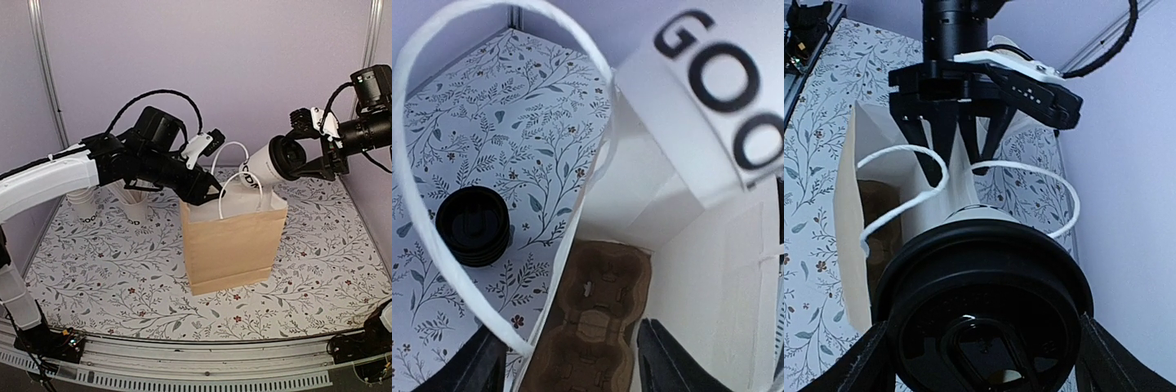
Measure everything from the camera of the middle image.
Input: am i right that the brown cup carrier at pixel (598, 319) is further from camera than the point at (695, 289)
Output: Yes.
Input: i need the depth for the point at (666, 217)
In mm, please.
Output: About 247 millimeters.
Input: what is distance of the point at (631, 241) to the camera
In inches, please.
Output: About 12.6 inches.
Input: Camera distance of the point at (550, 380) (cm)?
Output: About 26.6 centimeters.
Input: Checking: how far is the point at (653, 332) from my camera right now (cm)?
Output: About 8.1 centimeters.
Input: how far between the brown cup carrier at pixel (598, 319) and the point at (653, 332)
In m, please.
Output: About 0.230 meters.
